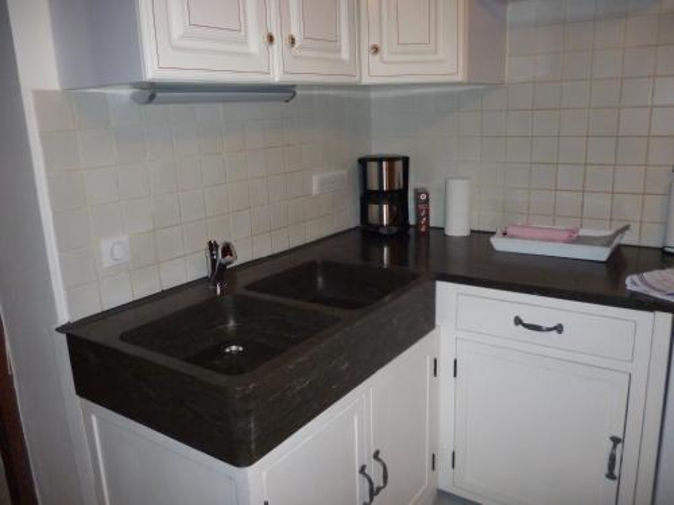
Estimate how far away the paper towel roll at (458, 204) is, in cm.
220.3
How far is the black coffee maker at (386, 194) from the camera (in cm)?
227.0
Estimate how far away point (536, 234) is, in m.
1.97
